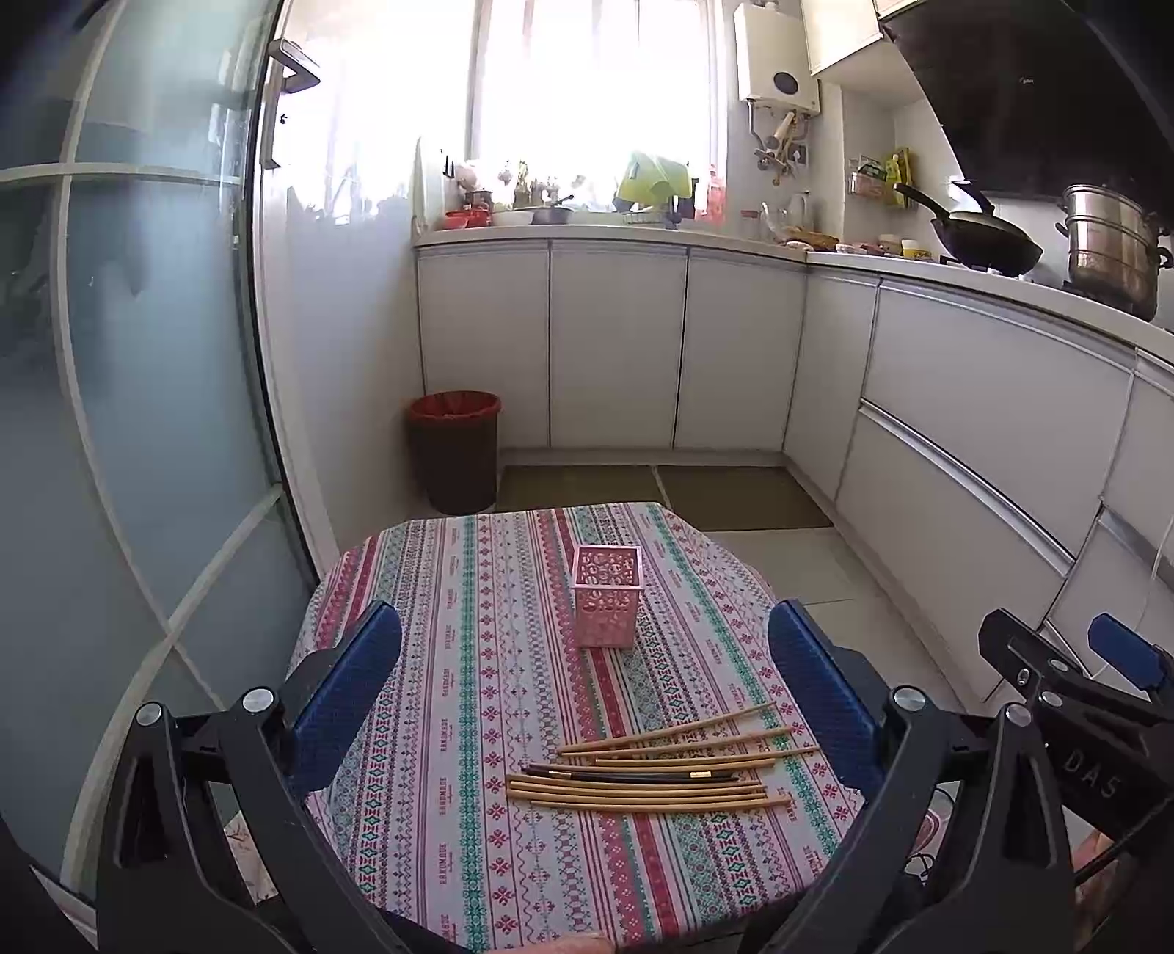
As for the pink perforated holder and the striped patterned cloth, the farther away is the pink perforated holder.
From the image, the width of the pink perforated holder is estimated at 7 cm.
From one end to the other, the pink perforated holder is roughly 12 cm.
